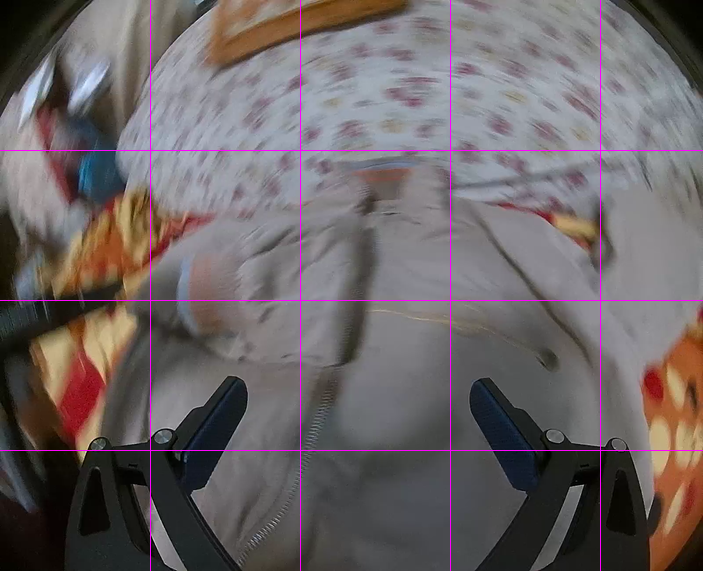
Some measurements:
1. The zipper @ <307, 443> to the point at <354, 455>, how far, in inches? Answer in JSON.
{"estimate_in": 1.0}
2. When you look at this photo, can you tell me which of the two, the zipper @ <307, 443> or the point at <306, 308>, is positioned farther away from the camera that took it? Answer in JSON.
{"estimate": "point at <306, 308>"}
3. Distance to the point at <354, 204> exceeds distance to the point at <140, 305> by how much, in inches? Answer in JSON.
{"estimate_in": 3.1}
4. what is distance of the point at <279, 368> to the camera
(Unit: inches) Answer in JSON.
{"estimate_in": 6.9}
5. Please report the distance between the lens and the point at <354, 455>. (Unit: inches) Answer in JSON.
{"estimate_in": 5.0}
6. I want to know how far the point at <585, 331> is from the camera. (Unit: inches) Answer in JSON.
{"estimate_in": 4.8}
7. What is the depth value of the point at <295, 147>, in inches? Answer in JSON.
{"estimate_in": 13.7}
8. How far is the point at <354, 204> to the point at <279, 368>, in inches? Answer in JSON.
{"estimate_in": 8.1}
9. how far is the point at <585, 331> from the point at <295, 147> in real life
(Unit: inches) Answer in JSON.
{"estimate_in": 16.0}
